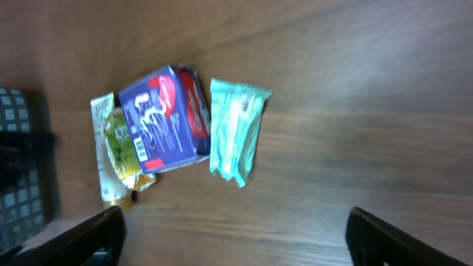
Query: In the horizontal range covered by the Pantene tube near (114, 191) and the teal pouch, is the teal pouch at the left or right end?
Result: right
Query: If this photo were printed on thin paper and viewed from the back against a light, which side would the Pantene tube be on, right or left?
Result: right
